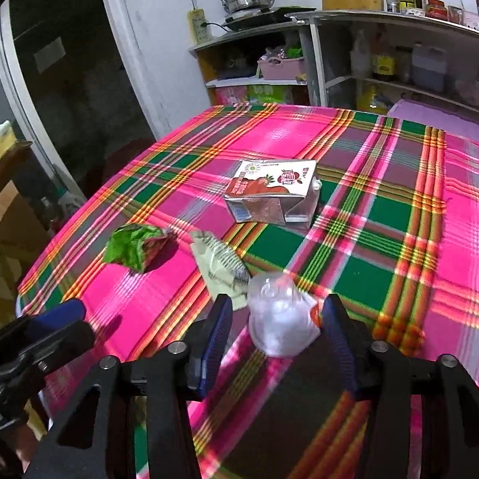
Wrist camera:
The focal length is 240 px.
<question>I'd like to know the width of the strawberry milk carton. Measure in meters. Digits only.</question>
<answer>0.078</answer>
<question>Please tell me the depth of the strawberry milk carton as seen from the camera. Measure in meters. Digits only.</question>
<answer>0.182</answer>
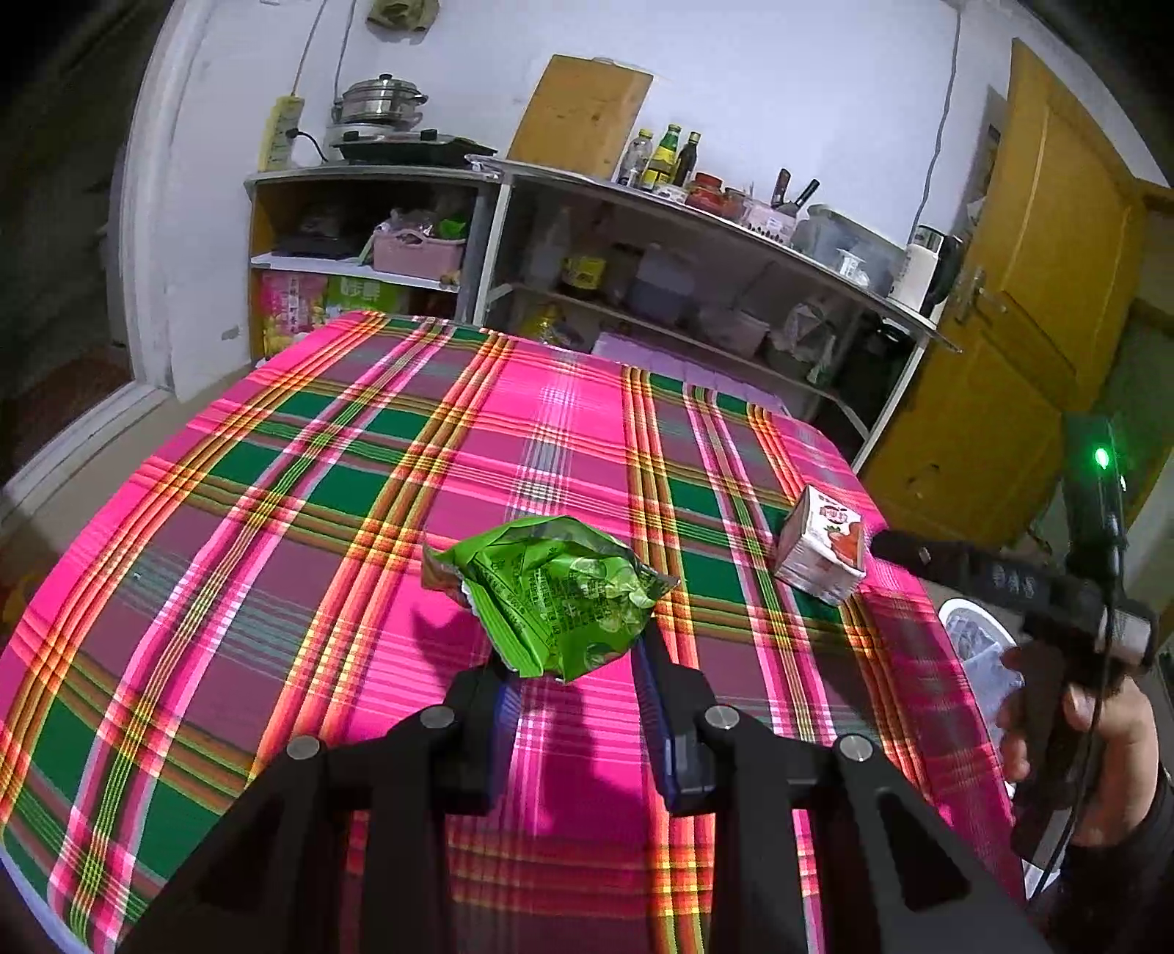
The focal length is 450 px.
<question>I'd like to know the width of the green wrapper. Measure in meters. Digits only.</question>
<answer>0.046</answer>
<question>Please tell me the depth of the green wrapper as seen from the camera. Measure in meters. Digits only.</question>
<answer>0.103</answer>
